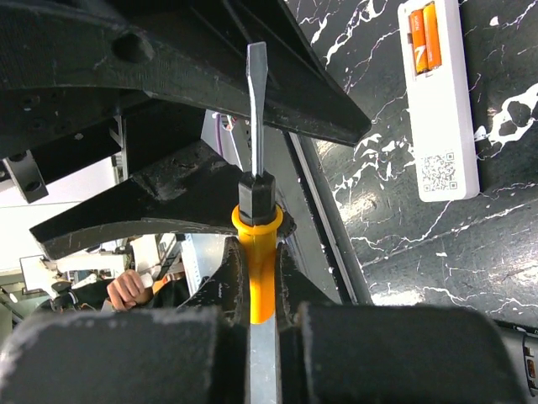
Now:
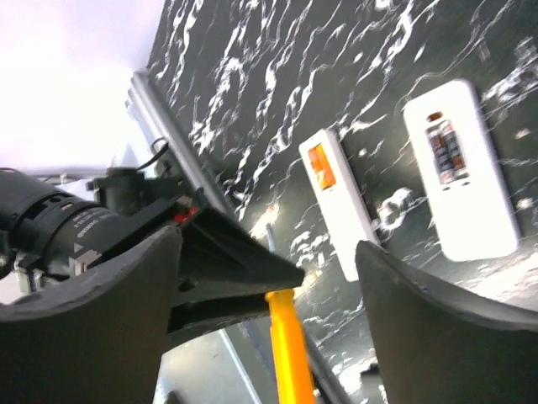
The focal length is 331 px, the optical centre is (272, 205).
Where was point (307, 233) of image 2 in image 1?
[377, 136]
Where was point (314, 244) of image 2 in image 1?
[386, 150]
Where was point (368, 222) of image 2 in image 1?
[471, 128]
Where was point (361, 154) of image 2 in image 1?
[491, 24]
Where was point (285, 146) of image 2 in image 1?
[376, 12]
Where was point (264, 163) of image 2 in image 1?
[343, 38]
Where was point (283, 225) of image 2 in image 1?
hidden
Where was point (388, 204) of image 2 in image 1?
[512, 106]
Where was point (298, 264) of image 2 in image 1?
[358, 172]
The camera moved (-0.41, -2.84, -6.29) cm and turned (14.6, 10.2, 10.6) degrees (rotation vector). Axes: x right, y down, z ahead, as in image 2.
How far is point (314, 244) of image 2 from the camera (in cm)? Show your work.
Same point in image 1: (386, 150)
Lens distortion: small
Corrected for the turn = (386, 150) rotated by (-14.6, -10.2, -10.6) degrees = (318, 222)
Disparity in y = 222 − 244 = -22 px
Pixels from centre = 222 − 205 = 17 px
Depth = (focal length × move down − pixels from centre × move ahead) ÷ disparity = (331 × (-2.84) − 17 × (-6.29)) ÷ (-22) = (-940.04 − (-106.93)) ÷ (-22) = -833.11 ÷ (-22) = 37.9 cm
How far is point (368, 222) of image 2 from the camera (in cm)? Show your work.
Same point in image 1: (471, 128)
Lens distortion: small
Corrected for the turn = (471, 128) rotated by (-14.6, -10.2, -10.6) degrees = (385, 190)
Disparity in y = 190 − 222 = -32 px
Pixels from centre = 190 − 205 = -15 px
Depth = (focal length × move down − pixels from centre × move ahead) ÷ disparity = (331 × (-2.84) − (-15) × (-6.29)) ÷ (-32) = (-940.04 − 94.35) ÷ (-32) = -1034.39 ÷ (-32) = 32.3 cm
